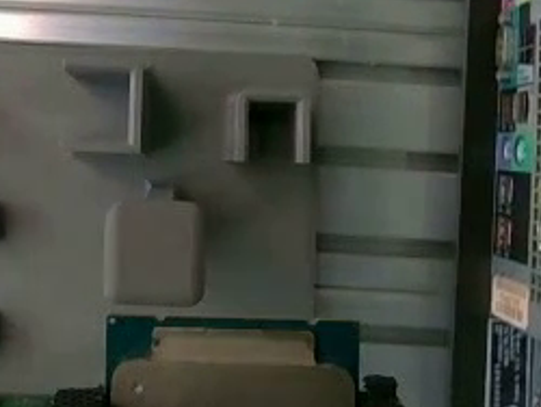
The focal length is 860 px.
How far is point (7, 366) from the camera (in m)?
0.38
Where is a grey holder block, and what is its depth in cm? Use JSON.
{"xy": [265, 120], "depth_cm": 38.0}
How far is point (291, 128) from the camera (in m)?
0.38
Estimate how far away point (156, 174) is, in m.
0.39
